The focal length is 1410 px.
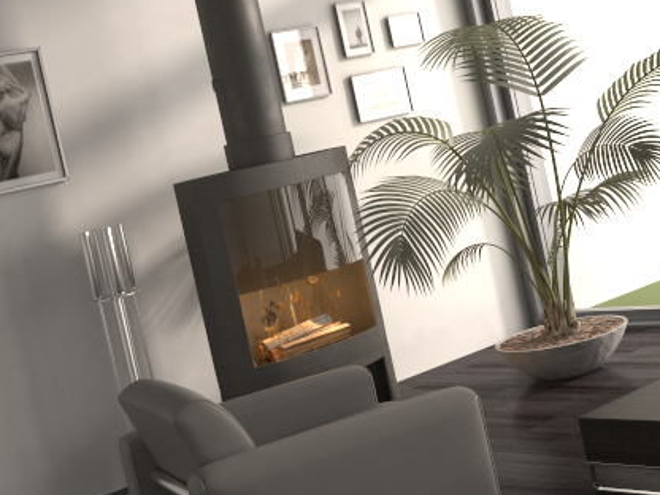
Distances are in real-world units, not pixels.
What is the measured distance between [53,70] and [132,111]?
40 cm

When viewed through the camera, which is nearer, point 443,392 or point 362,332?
point 443,392

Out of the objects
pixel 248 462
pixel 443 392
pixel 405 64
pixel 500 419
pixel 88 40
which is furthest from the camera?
pixel 405 64

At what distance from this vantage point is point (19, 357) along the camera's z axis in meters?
6.03

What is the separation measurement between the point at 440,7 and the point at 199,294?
2.38 m

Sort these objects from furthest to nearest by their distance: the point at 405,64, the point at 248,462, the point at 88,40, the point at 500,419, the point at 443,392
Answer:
the point at 405,64, the point at 88,40, the point at 500,419, the point at 443,392, the point at 248,462

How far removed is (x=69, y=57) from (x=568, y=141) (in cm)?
307

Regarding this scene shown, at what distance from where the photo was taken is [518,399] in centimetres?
615

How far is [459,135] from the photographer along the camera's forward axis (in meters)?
6.96

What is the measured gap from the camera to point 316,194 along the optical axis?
605cm

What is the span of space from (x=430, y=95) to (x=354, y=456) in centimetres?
384

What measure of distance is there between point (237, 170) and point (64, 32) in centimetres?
102

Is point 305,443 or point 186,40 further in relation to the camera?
point 186,40

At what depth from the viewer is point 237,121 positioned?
6.01 meters

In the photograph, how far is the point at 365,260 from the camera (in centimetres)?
631

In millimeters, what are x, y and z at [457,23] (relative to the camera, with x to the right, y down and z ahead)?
(689, -1217, 7548)

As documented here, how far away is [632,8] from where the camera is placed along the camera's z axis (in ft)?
27.5

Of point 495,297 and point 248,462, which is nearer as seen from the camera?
point 248,462

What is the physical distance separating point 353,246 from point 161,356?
3.25ft

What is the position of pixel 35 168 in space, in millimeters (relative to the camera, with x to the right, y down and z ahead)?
(-1228, -336, 6091)

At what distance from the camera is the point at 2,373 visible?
5982 millimetres

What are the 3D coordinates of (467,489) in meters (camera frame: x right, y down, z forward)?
(0.39, 0.67, 3.96)

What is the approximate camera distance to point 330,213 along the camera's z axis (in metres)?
6.10
